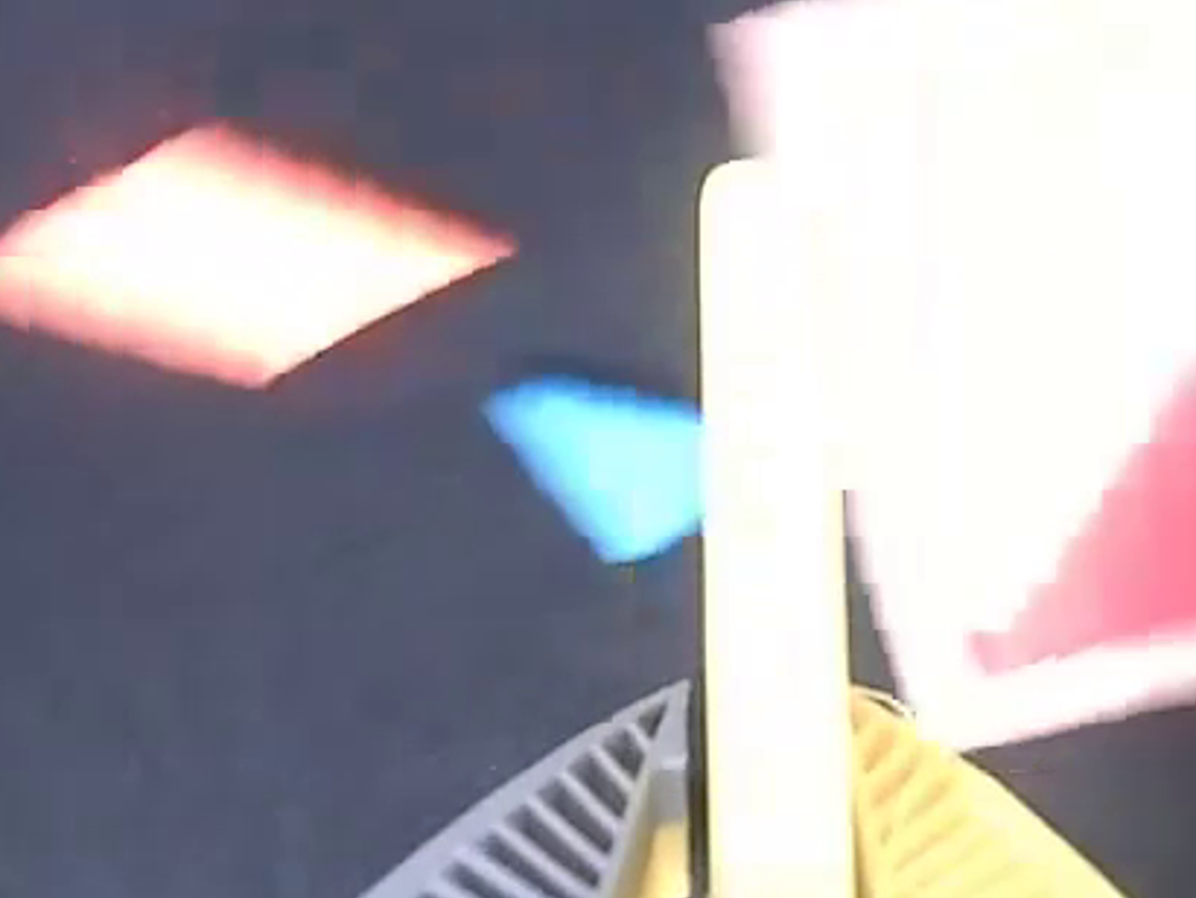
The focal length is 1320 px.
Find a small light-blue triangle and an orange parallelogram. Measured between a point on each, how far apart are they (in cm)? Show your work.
Small light-blue triangle: pixel (605, 462), depth: about 20.7 cm
Orange parallelogram: pixel (226, 275), depth: about 19.8 cm
Offset in the image plane: about 6.2 cm
Depth offset = 20.7 - 19.8 = 0.9 cm
Total distance = sqrt(offset in the image plane^2 + depth offset^2) = sqrt(6.2^2 + 0.9^2) = 6.3 cm
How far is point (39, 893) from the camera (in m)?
0.240
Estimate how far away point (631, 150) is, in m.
0.189
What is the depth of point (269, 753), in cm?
22.8
